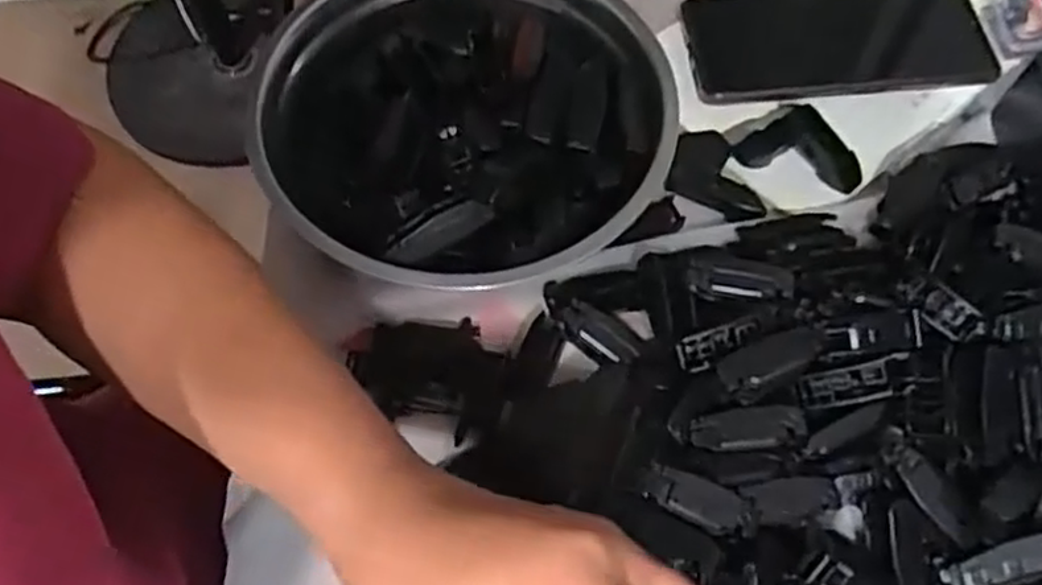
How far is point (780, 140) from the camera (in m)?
0.455
